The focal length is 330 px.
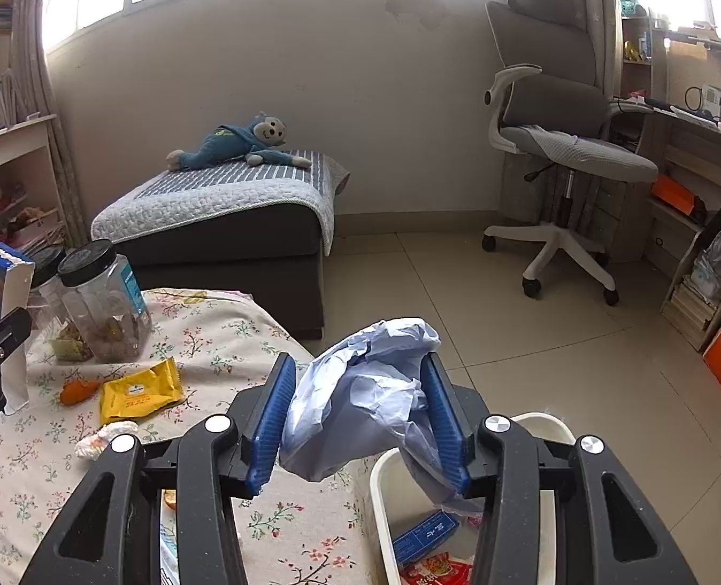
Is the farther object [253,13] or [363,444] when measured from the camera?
[253,13]

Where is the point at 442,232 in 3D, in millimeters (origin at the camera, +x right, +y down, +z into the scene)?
(341, -247, 1331)

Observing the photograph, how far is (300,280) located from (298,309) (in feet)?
0.267

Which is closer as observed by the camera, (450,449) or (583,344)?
(450,449)

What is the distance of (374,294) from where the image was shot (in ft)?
3.192

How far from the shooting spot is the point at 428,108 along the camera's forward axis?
1080mm

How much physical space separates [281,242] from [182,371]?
34.0 cm

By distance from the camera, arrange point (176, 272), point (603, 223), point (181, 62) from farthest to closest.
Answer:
point (603, 223) → point (181, 62) → point (176, 272)

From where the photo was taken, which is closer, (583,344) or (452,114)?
(583,344)

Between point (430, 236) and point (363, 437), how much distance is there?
4.180 feet

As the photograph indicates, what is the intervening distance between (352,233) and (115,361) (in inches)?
41.54

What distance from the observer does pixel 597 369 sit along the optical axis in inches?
26.50

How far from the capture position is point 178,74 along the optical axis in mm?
867

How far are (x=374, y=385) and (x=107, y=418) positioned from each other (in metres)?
0.374

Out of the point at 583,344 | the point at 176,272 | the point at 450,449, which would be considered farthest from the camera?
the point at 583,344

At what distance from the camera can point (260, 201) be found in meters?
0.578

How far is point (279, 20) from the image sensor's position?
82.7cm

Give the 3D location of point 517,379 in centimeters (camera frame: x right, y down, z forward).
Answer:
(35.9, 20.2, 68.0)

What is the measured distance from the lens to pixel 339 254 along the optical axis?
46.92 inches

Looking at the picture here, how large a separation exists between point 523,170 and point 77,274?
130.2cm

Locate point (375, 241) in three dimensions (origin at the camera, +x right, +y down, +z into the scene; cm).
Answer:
(5.7, -19.9, 127.2)

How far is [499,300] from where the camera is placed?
934 mm

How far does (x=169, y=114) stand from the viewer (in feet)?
3.093
